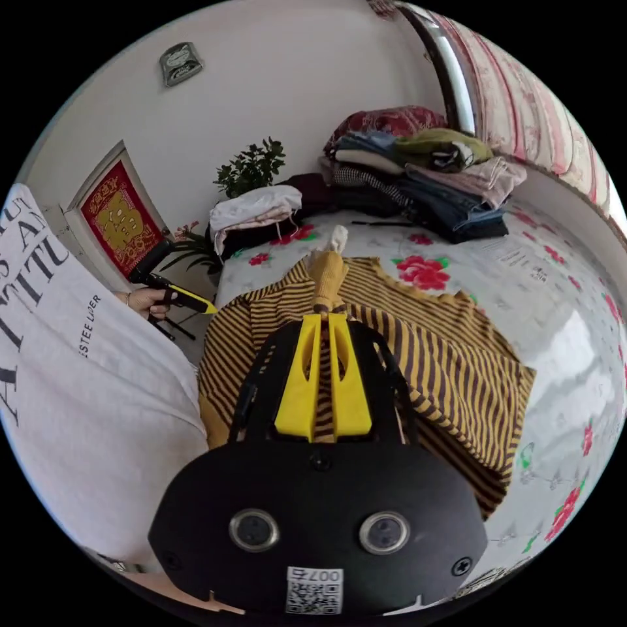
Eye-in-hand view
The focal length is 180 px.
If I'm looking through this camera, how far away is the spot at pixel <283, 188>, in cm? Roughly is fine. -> The camera is 91 cm from the spot at pixel <283, 188>.
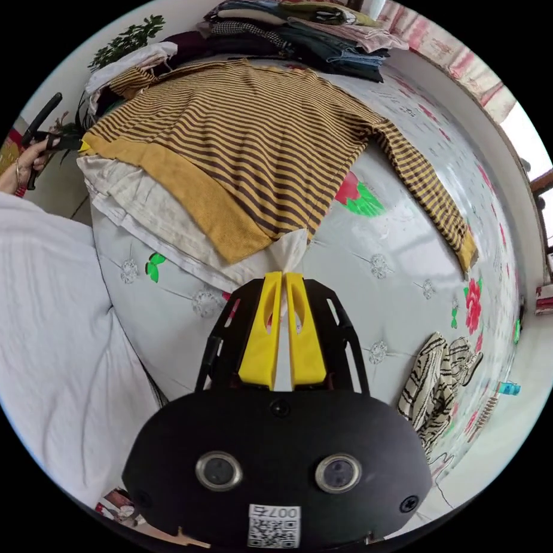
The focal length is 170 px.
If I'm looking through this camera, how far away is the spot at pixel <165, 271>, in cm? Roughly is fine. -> The camera is 25 cm from the spot at pixel <165, 271>.
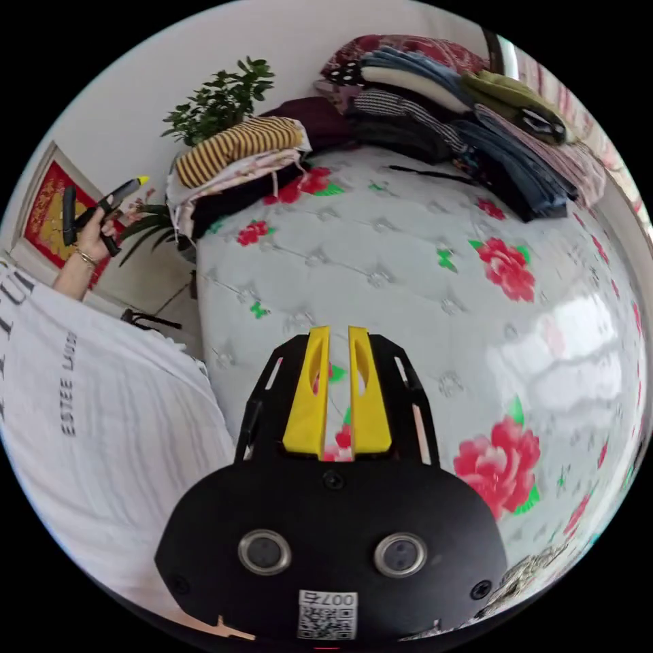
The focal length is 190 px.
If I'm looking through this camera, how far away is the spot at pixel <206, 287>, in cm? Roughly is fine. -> The camera is 48 cm from the spot at pixel <206, 287>.
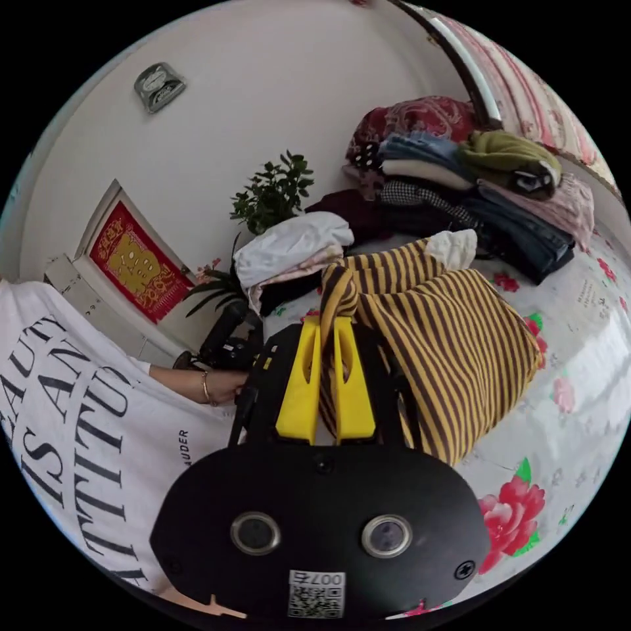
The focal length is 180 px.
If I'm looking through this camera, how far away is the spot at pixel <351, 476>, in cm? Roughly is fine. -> The camera is 4 cm from the spot at pixel <351, 476>.
